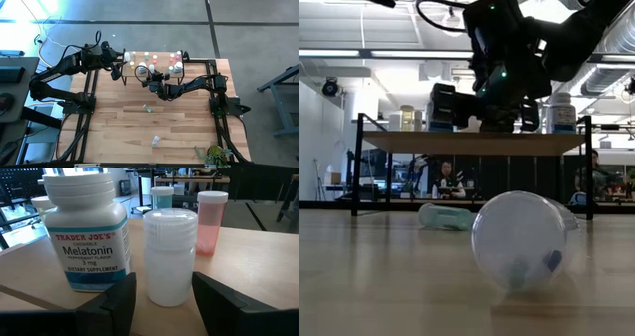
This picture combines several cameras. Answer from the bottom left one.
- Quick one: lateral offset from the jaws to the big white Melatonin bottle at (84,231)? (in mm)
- 51 mm left, approximately.
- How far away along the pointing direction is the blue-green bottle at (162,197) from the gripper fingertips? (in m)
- Something like 0.087 m.
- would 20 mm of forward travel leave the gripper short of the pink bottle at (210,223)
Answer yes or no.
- Yes
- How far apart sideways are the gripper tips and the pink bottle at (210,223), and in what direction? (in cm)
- For the pink bottle at (210,223): 4.6 cm right.
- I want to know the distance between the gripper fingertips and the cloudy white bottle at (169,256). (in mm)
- approx 31 mm
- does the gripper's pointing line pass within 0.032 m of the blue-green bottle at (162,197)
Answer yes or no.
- No
